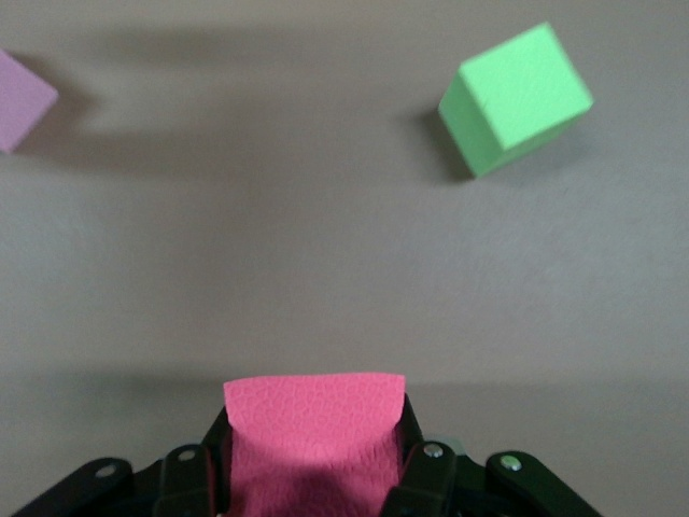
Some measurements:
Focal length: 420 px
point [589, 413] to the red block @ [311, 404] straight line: 242 millimeters.
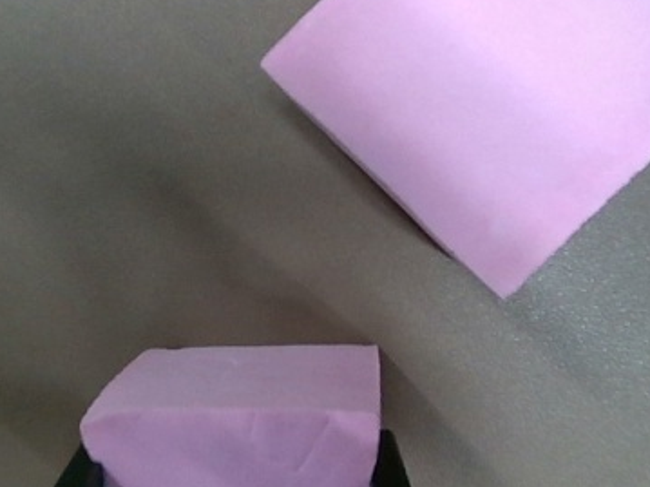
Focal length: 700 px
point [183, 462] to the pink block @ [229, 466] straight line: 9 millimeters.
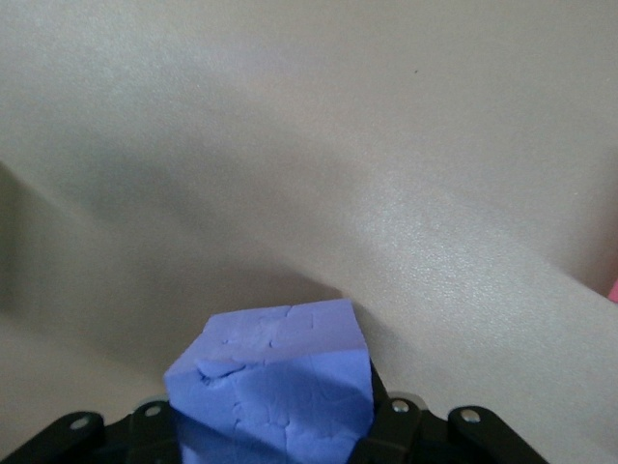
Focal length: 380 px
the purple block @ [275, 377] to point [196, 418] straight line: 27 millimeters.
